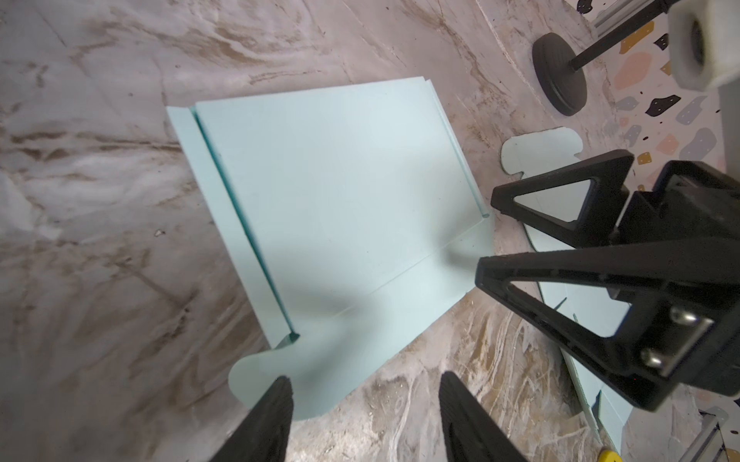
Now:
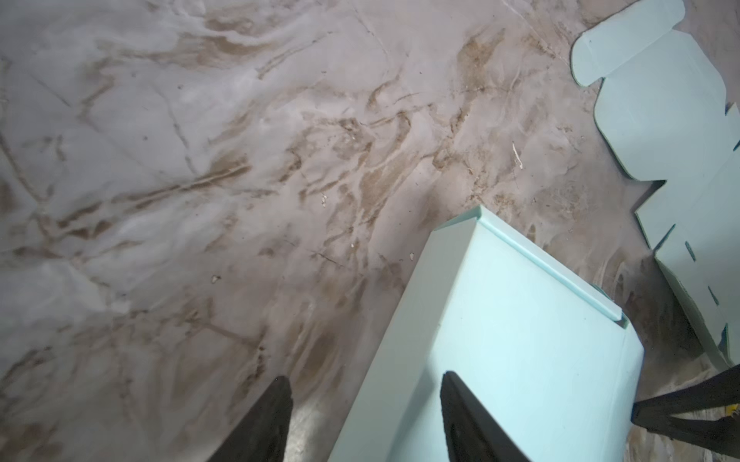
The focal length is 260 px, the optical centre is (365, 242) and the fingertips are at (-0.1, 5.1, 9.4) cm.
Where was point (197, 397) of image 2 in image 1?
[102, 342]
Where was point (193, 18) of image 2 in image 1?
[205, 21]
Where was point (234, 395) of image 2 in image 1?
[144, 350]
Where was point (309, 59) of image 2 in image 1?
[297, 83]
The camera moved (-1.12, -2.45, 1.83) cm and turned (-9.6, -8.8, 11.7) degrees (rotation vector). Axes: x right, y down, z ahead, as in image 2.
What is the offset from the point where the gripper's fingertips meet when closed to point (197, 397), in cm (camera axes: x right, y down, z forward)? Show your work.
Match in image 1: (102, 342)
Lens distortion: small
Without the rotation = (102, 342) rotated by (9.6, 8.8, -11.7) degrees = (200, 324)
Disparity in y = 324 − 397 = -73 px
Pixels from centre = 324 − 242 = 82 px
Depth = (focal length × move down − pixels from centre × move ahead) ÷ disparity = (260 × (-2.45) − 82 × 1.83) ÷ (-73) = (-637 − 150.06) ÷ (-73) = -787.06 ÷ (-73) = 10.8 cm
Right of the camera ≈ -7.0 cm
Down from the camera ≈ 6.0 cm
Offset = (right, down, depth) − fingertips = (-7.0, 6.0, 10.8) − (-0.1, 5.1, 9.4) = (-6.9, 0.9, 1.4) cm
If I closed now, would that point be between the fingertips? no
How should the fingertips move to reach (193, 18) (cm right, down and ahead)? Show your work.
Match in image 1: (205, 21)
Lens distortion: small, but non-square pixels can throw off triangulation
Estimated depth ≈ 13.2 cm
Right of the camera ≈ -8.7 cm
Down from the camera ≈ -10.6 cm
Offset = (right, down, depth) − fingertips = (-8.7, -10.6, 13.2) − (-0.1, 5.1, 9.4) = (-8.6, -15.7, 3.8) cm
If I closed now, would that point be between the fingertips? no
